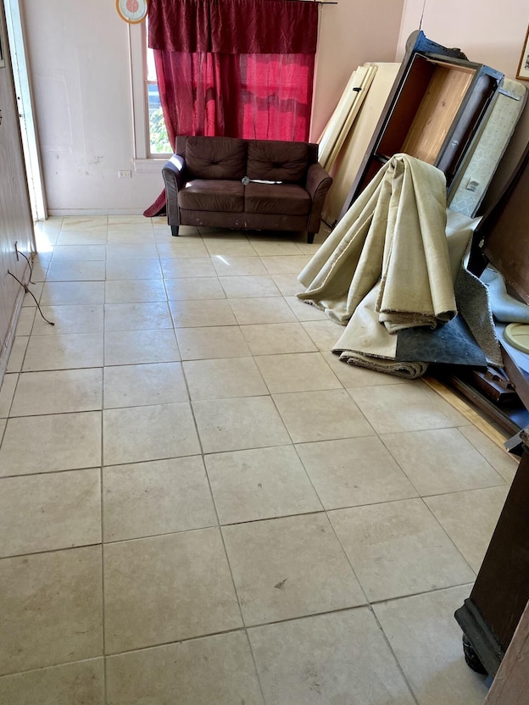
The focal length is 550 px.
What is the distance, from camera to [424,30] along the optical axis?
5.13 m

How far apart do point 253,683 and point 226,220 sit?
414cm

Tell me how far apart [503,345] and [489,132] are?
1.53 m

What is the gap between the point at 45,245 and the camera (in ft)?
15.7

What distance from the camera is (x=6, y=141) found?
145 inches

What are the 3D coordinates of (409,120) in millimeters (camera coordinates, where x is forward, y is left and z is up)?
(4261, -1125, 1794)

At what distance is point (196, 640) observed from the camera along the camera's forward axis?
1649 mm

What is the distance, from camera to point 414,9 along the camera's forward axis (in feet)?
17.4

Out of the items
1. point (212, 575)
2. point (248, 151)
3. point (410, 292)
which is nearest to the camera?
point (212, 575)

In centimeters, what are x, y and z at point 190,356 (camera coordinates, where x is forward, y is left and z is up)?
(320, 43, -2)

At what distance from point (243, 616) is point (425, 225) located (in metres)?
2.38

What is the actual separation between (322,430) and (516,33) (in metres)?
3.17

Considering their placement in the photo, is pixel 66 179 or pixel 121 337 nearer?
pixel 121 337

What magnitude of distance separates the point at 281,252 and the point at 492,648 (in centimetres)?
391

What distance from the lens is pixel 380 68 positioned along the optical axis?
17.0 ft

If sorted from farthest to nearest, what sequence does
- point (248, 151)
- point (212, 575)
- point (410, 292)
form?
point (248, 151), point (410, 292), point (212, 575)

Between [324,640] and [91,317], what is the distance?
2.54m

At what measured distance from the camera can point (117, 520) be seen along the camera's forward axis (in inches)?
80.6

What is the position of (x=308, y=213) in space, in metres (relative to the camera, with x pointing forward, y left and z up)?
(5.06, -0.40, 1.27)

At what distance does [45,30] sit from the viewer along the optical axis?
4988mm

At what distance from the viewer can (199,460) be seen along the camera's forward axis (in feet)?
7.81

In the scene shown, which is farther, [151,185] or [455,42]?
[151,185]
